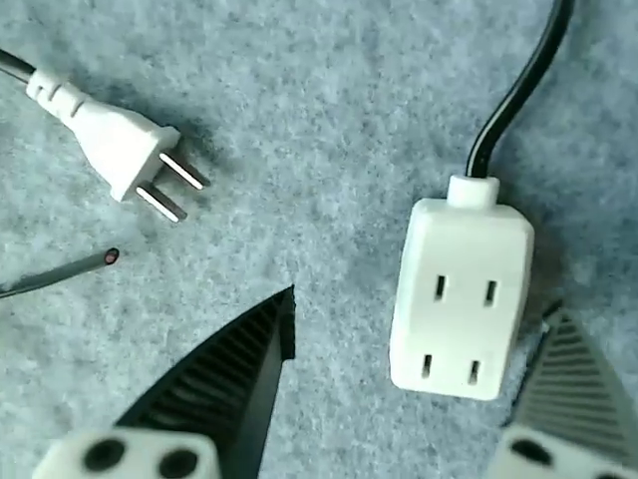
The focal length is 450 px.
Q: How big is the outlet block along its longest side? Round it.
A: 6 cm
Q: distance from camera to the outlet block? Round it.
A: 11 cm
